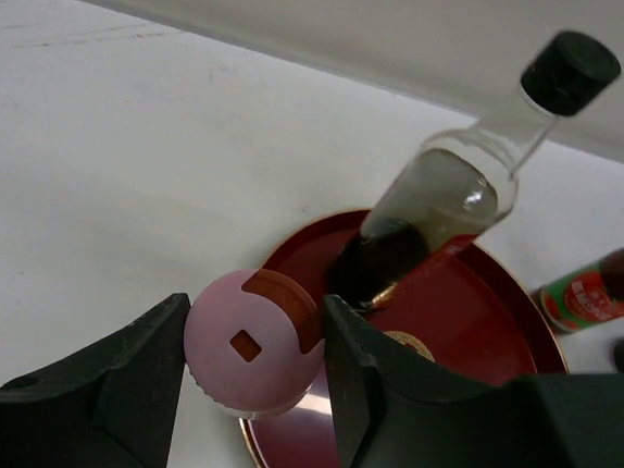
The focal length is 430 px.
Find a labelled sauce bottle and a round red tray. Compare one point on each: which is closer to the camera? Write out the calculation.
Labelled sauce bottle: at (456, 188), depth: about 23.6 cm
Round red tray: at (489, 337), depth: about 39.6 cm
Depths: 23.6 < 39.6
Closer: labelled sauce bottle
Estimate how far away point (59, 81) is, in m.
0.43
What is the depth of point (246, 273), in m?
0.14
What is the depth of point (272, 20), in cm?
51.4
